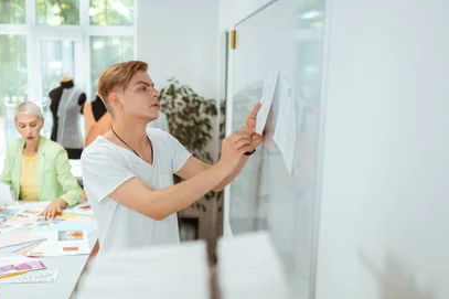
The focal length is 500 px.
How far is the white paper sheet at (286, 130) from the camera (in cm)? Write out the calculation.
Opposite edges: (279, 75), (291, 173)
True span ~ 28.1 cm
Span in the image = sqrt((291 - 279)**2 + (173 - 75)**2) = 99 px
Depth = focal length * true span / span in the image = 500 * 28.1 / 99 = 141.9 cm
